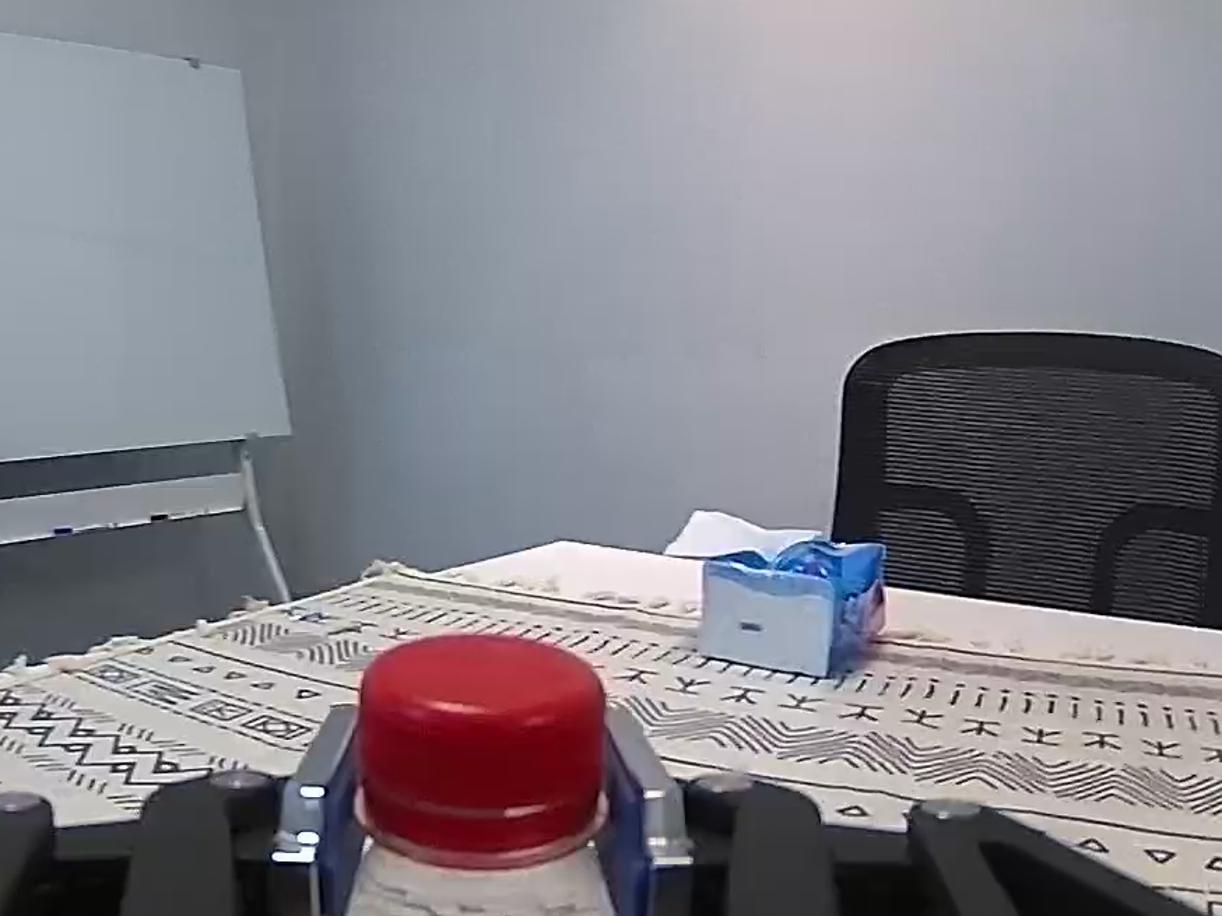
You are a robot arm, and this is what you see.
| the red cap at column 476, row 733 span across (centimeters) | 3 |
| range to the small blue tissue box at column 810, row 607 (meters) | 0.70 |
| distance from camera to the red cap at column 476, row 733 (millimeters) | 113 |
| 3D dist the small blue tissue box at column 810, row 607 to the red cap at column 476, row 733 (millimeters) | 632 |
